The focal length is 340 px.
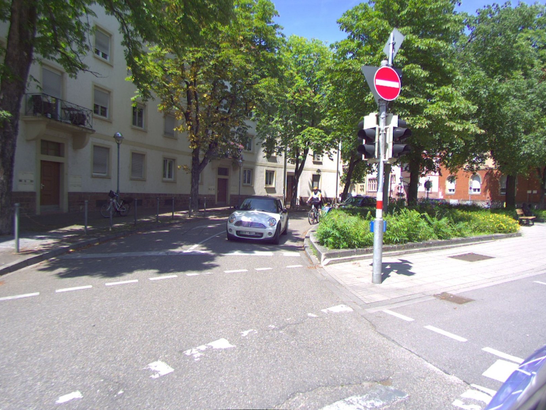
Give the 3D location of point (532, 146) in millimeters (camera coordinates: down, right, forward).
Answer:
(-2756, 12619, 17200)

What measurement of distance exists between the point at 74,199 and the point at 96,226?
18.9ft

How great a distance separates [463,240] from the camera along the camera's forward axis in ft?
36.7

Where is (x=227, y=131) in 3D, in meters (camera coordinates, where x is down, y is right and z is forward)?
(-5.22, -3.38, 24.66)

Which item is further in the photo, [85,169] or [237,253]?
[85,169]

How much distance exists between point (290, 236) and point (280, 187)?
22.5m

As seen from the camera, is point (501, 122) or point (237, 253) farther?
point (501, 122)

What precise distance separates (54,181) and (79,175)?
139 centimetres

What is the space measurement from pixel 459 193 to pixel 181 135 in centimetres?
4131

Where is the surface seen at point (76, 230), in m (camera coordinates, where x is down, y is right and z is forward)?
(0.79, -6.21, 10.41)

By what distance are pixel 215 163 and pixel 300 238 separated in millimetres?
16974

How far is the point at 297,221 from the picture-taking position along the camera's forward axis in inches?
715

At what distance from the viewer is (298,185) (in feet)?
120

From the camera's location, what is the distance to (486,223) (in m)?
13.0

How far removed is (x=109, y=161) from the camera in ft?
60.7

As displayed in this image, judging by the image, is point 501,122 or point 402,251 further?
point 501,122

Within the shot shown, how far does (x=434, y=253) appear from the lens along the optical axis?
375 inches

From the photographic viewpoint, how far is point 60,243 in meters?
8.34

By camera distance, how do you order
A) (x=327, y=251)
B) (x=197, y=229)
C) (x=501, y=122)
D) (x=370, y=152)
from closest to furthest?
(x=370, y=152), (x=327, y=251), (x=197, y=229), (x=501, y=122)

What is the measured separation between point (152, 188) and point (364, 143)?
18.7 m

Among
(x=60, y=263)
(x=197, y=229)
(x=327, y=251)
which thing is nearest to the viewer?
(x=60, y=263)

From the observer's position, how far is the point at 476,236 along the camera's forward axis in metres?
11.6

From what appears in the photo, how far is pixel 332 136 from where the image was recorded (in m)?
16.6
